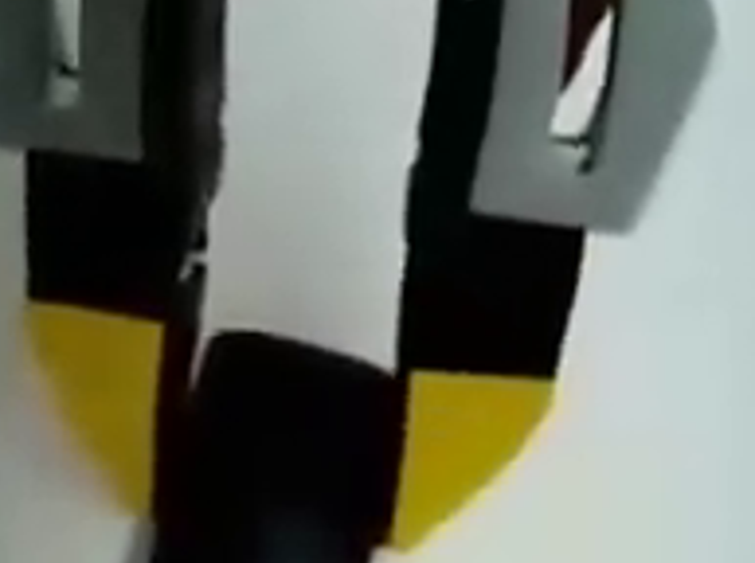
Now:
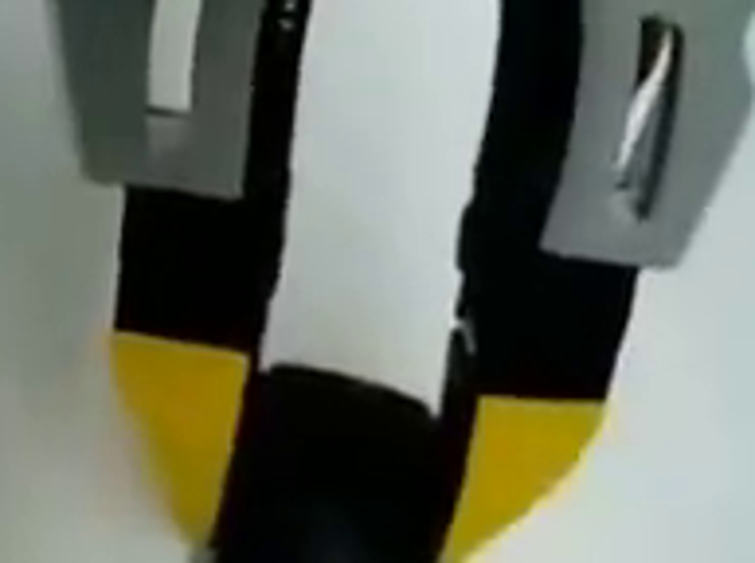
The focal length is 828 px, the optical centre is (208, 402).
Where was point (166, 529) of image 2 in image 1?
[106, 504]
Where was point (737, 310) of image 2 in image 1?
[735, 281]
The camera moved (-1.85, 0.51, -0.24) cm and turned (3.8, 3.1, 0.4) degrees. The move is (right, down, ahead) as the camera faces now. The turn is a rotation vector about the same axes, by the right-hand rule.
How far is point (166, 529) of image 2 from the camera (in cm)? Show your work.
In image 1: (106, 504)
Lens distortion: small
Corrected for the turn = (106, 504) rotated by (-3.8, -3.1, -0.4) degrees = (60, 562)
Parallax in x = 60 - 166 = -106 px
Pixels from centre = 60 - 208 = -148 px
Depth = (focal length * move right - pixels from centre * move ahead) / parallax = (828 * (-1.85) - (-148) * (-0.24)) / (-106) = (-1531.8 - 35.52) / (-106) = -1567.32 / (-106) = 14.8 cm
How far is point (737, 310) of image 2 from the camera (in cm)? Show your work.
In image 1: (735, 281)
Lens distortion: too large to triangulate
Depth by eye ≈ 19.2 cm
